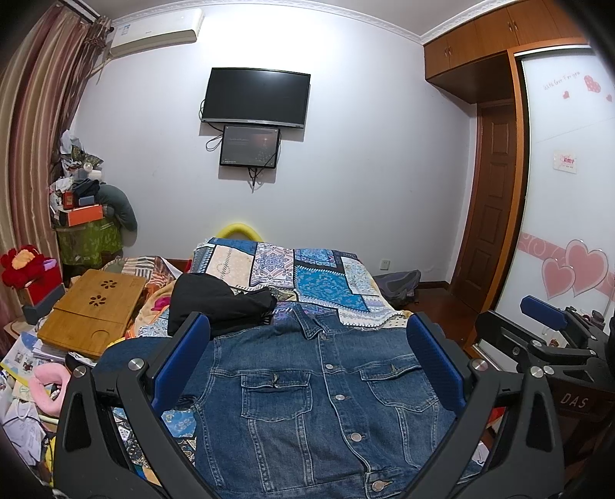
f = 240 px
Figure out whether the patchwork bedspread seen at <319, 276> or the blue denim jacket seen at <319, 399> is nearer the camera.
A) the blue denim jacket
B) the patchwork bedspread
A) the blue denim jacket
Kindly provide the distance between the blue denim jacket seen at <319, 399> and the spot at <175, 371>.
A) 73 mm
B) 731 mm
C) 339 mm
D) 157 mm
C) 339 mm
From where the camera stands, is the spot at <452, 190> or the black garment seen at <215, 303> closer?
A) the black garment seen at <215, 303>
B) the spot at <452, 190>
A) the black garment seen at <215, 303>
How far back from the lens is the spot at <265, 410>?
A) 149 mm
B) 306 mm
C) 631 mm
B) 306 mm
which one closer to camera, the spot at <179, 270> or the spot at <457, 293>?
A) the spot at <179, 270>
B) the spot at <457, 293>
A) the spot at <179, 270>
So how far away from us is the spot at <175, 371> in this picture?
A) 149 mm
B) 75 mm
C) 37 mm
B) 75 mm
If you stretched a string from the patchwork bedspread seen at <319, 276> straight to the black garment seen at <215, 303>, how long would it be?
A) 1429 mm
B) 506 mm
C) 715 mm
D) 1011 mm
B) 506 mm
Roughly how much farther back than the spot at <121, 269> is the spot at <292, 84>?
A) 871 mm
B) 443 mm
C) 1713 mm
B) 443 mm
